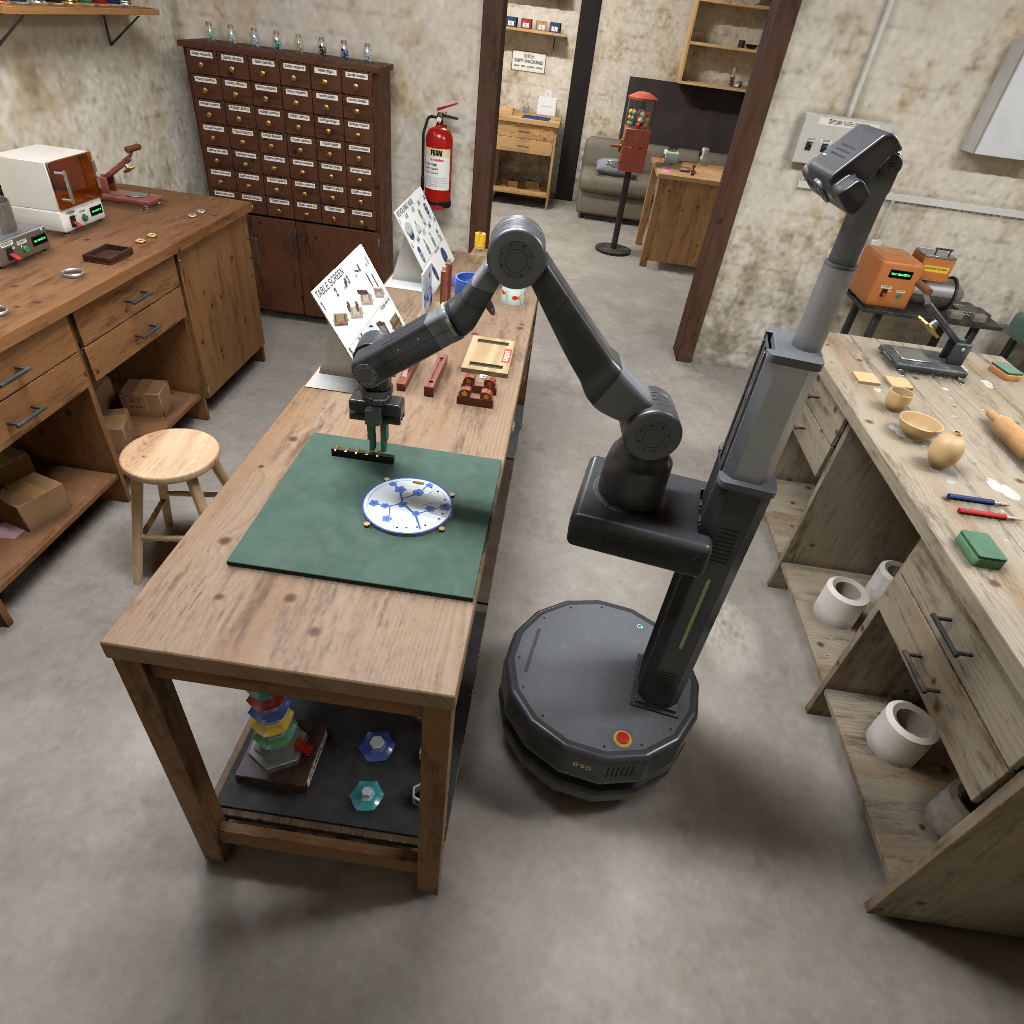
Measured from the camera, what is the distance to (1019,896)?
1447mm

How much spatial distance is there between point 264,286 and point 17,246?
5.682 ft

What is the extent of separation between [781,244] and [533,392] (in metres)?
1.67

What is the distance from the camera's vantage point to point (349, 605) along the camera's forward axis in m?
1.12

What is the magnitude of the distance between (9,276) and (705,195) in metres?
4.89

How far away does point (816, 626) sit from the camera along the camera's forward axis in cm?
215.1

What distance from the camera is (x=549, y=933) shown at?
1.47m

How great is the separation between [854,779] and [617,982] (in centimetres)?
83.8

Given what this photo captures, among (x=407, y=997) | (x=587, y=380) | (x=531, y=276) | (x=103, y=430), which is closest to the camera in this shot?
(x=531, y=276)

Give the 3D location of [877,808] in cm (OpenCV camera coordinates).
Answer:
(96.5, 78.3, 165.5)

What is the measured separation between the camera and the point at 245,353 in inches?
126.47

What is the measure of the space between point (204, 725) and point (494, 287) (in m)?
1.48

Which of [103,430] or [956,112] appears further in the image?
[956,112]

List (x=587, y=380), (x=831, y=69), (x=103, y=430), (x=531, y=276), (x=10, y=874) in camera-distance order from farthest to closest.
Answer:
(x=831, y=69)
(x=103, y=430)
(x=10, y=874)
(x=587, y=380)
(x=531, y=276)

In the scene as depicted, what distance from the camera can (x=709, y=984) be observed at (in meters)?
1.43

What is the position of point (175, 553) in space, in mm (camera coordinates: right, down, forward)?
(-628, 78, 1171)

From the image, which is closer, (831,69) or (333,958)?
(333,958)

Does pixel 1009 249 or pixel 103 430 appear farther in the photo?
pixel 1009 249

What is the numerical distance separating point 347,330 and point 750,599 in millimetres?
1761

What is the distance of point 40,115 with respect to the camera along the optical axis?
2.52m

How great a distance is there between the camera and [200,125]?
327.8cm

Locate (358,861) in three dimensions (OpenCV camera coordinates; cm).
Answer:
(-35.9, 81.6, 146.4)

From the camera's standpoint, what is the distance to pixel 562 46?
6405mm
